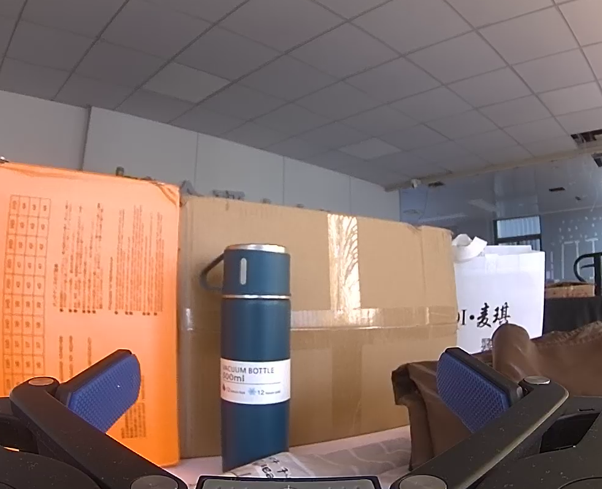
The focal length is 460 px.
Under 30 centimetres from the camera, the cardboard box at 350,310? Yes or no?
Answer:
No
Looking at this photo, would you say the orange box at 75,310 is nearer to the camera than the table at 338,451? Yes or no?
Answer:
Yes
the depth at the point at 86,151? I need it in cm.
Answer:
363.3 centimetres
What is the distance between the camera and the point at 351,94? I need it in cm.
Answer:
365.3 centimetres
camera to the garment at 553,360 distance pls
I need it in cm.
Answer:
37.7 centimetres
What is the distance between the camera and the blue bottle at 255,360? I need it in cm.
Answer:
40.0 centimetres
